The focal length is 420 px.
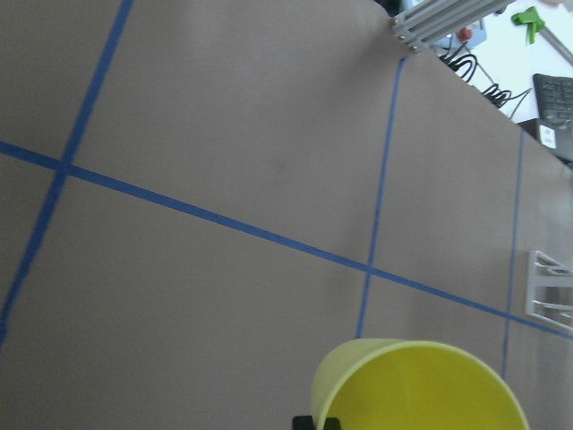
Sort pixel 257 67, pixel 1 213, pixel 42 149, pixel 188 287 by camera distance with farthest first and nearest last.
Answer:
pixel 257 67 → pixel 188 287 → pixel 42 149 → pixel 1 213

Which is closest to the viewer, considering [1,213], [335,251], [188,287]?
[1,213]

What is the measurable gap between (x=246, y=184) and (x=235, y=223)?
4.8cm

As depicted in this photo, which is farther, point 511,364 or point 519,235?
point 519,235

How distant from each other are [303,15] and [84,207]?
0.378 m

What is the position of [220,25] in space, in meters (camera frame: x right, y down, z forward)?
(-0.076, -0.221, 0.480)

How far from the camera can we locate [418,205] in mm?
661

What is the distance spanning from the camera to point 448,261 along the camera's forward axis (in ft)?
2.275

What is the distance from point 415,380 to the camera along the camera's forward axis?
8.60 inches

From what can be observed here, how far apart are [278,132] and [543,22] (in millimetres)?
1145

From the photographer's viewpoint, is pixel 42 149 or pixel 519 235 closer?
pixel 42 149

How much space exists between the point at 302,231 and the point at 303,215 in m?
0.020

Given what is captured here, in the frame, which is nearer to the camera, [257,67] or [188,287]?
[188,287]

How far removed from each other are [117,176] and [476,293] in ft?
2.052

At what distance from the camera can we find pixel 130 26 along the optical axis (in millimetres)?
417

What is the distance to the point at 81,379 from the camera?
36.0 cm

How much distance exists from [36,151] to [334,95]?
1.225 ft

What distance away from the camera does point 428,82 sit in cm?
70.9

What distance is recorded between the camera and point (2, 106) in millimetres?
346

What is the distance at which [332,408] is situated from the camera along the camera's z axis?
0.219m

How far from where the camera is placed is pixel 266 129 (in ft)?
1.647

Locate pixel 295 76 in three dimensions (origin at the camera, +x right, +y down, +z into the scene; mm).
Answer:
(11, -182, 538)

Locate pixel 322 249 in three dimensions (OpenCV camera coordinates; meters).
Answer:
(0.046, 0.041, 0.536)
